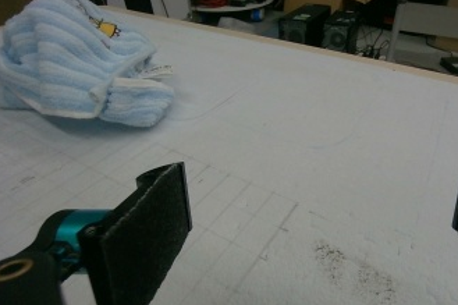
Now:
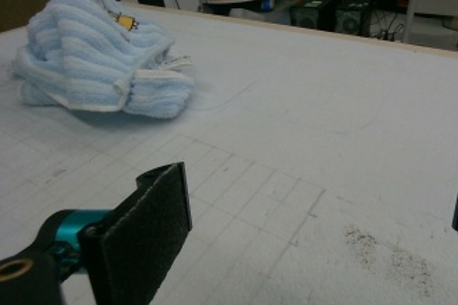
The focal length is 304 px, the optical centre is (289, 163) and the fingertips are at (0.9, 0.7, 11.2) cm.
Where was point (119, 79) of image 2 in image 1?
[95, 86]
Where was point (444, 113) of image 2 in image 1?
[418, 131]
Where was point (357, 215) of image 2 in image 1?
[327, 230]
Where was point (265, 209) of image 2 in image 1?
[237, 222]
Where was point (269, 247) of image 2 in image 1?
[238, 260]
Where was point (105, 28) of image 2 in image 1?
[84, 34]
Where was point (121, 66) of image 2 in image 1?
[100, 73]
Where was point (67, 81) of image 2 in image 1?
[42, 86]
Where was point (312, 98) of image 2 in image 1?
[291, 112]
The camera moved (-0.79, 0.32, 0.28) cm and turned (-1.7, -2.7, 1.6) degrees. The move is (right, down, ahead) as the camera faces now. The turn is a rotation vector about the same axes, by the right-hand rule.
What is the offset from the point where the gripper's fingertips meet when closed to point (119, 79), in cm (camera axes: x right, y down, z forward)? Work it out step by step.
In image 1: (95, 86)
Lens distortion: small
Corrected for the turn = (95, 86) rotated by (1.7, 2.7, -1.6) degrees = (111, 84)
Shift in x = 111 - 119 = -8 px, too small to triangulate
Depth by eye ≈ 24.7 cm
Right of the camera ≈ -14.0 cm
Down from the camera ≈ -6.9 cm
Offset = (right, down, depth) - fingertips = (-14.0, -6.9, 24.7) - (0.9, 0.7, 11.2) = (-14.9, -7.6, 13.5) cm
Between the fingers? no
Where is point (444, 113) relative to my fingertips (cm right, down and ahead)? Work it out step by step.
In image 1: (418, 131)
Lens distortion: small
Corrected for the turn = (418, 131) rotated by (1.7, 2.7, -1.6) degrees = (435, 117)
Shift in x = 435 - 444 = -9 px, too small to triangulate
Depth by eye ≈ 26.5 cm
Right of the camera ≈ 13.7 cm
Down from the camera ≈ -4.4 cm
Offset = (right, down, depth) - fingertips = (13.7, -4.4, 26.5) - (0.9, 0.7, 11.2) = (12.8, -5.1, 15.3) cm
Between the fingers? no
